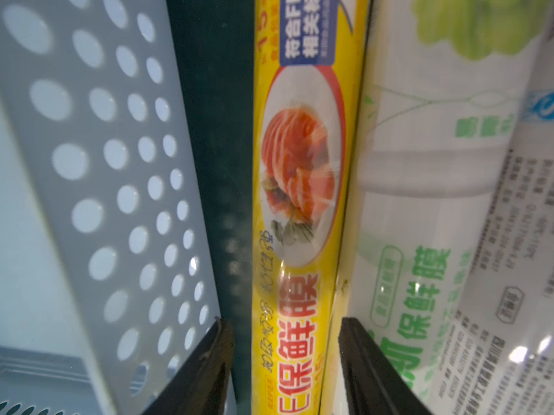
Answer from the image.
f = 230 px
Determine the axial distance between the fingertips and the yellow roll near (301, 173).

1.6 centimetres

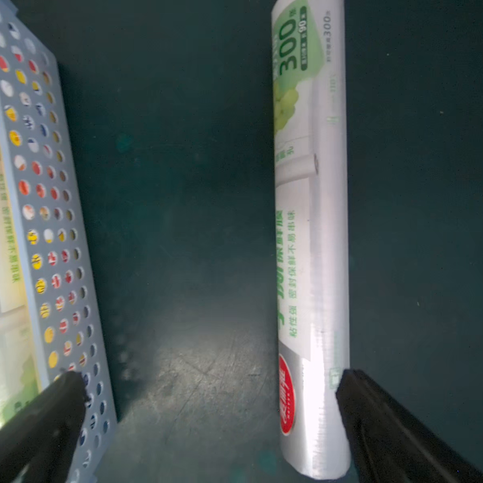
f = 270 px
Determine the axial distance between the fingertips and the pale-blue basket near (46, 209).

11.4 centimetres

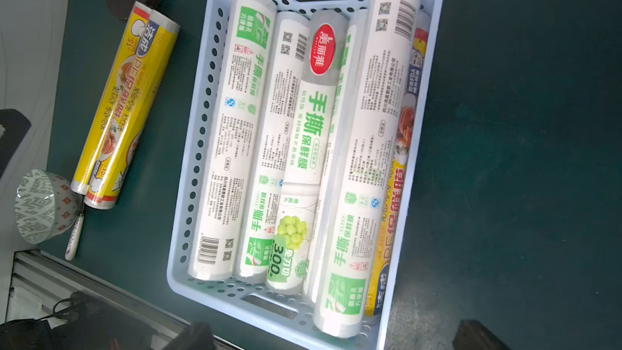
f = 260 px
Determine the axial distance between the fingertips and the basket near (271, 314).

12.5 centimetres

